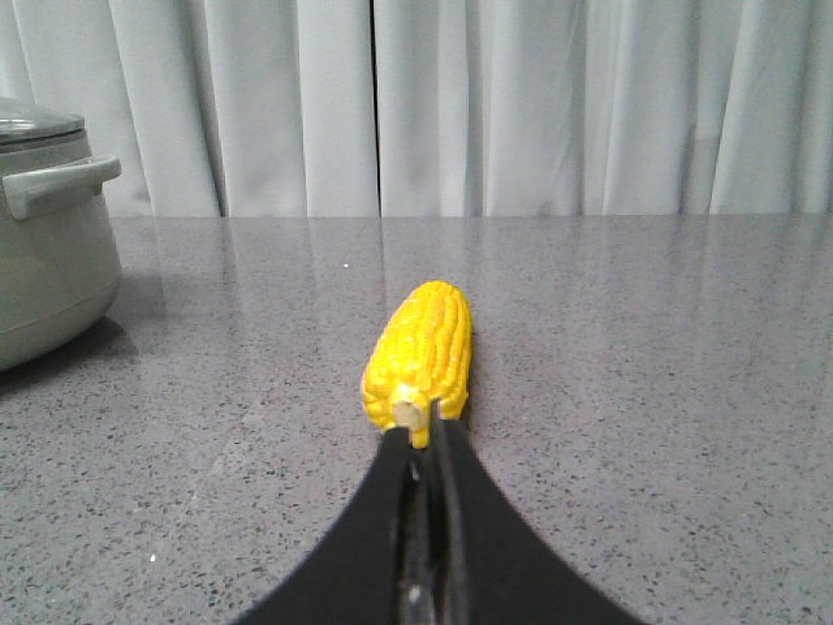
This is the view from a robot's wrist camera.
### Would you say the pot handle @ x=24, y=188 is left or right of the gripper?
Left.

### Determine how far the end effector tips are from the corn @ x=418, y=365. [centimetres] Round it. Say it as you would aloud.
Eighteen centimetres.

